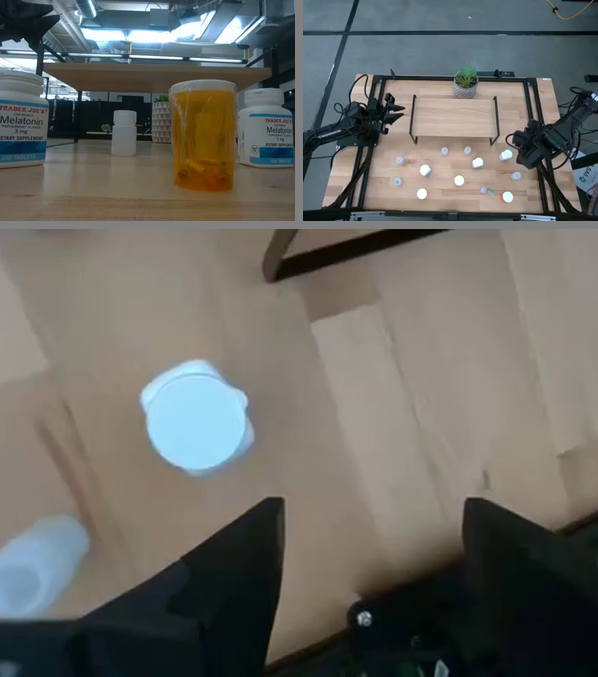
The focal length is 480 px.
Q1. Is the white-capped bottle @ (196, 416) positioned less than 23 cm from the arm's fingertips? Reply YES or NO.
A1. YES.

